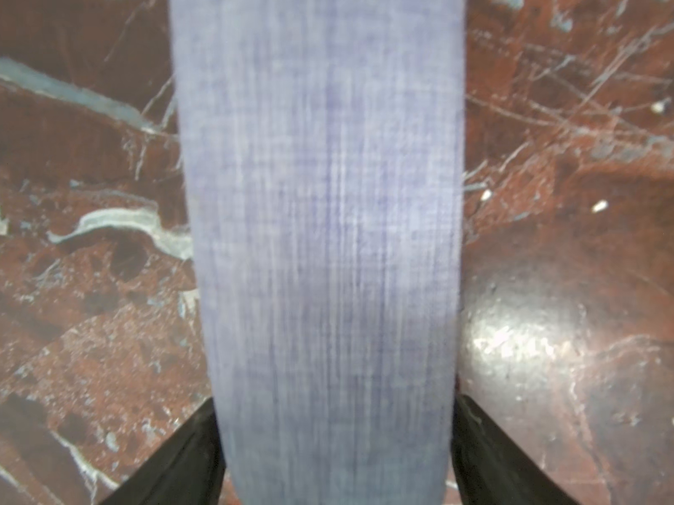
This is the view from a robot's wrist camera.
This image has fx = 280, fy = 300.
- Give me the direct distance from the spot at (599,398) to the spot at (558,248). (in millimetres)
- 50 millimeters
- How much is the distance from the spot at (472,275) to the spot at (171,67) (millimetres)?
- 111 millimeters
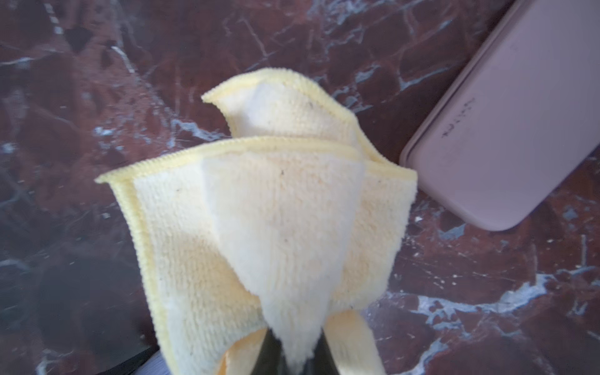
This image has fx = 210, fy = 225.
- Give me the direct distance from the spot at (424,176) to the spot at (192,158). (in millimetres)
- 125 millimeters
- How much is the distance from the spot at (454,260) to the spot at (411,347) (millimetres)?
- 71 millimeters
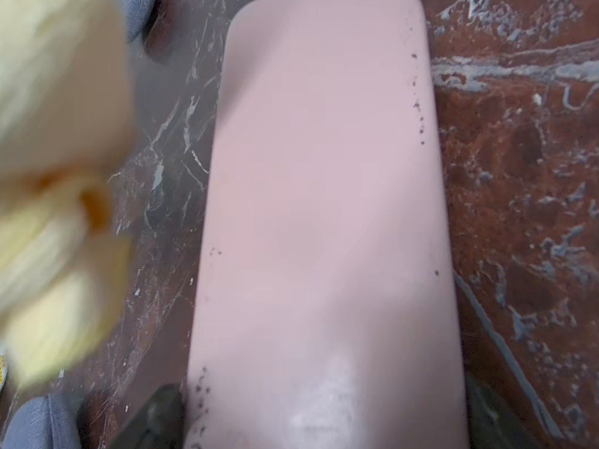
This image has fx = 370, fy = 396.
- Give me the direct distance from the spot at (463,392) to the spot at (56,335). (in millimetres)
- 91 millimeters
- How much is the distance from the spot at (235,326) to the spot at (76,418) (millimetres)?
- 256 millimeters
